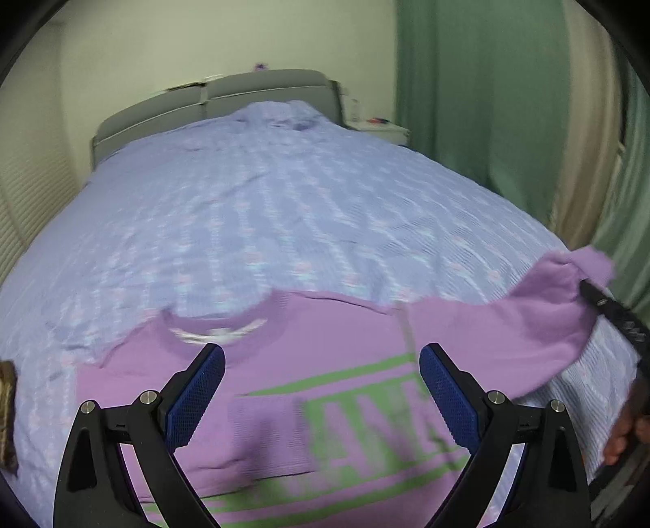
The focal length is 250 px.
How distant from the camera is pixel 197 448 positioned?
146 mm

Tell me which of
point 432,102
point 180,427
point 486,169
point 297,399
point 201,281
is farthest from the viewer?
point 432,102

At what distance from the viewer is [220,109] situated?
1235mm

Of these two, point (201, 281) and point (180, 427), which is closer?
point (180, 427)

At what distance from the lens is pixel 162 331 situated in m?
0.229

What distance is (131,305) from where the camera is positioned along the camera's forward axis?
251 mm

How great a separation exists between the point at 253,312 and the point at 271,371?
7.2cm

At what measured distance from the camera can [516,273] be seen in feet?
0.990

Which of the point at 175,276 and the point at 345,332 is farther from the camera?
the point at 175,276

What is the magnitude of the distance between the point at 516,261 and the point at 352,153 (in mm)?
545

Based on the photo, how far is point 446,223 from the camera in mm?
387

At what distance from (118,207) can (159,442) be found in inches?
28.39

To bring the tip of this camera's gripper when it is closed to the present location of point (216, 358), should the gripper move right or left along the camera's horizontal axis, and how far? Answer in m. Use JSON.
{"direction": "left", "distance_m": 0.045}

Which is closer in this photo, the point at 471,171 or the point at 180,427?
the point at 180,427

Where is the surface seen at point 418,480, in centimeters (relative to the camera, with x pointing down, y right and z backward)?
(16.3, 7.7, -13.9)

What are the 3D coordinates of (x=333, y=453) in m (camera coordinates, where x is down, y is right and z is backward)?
(0.140, 0.009, -0.162)

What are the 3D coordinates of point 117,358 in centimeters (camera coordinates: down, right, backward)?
(9.1, -23.0, -19.9)

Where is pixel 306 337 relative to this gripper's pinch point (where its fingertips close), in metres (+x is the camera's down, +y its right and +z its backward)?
(0.024, -0.015, -0.107)

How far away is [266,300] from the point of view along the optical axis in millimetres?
269

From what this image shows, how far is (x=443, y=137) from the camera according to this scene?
1.377m

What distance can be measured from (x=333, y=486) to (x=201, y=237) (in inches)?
14.45

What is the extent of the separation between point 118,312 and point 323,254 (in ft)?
0.948

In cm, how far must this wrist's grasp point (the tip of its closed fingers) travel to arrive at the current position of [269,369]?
11.0

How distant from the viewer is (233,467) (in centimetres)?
14.3

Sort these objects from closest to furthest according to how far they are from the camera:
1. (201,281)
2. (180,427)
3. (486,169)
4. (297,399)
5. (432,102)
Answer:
(180,427) → (297,399) → (201,281) → (486,169) → (432,102)

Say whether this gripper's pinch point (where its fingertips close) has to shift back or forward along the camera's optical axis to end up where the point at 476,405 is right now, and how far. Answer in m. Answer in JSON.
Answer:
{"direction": "back", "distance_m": 0.070}

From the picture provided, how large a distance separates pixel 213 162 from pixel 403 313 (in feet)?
2.301
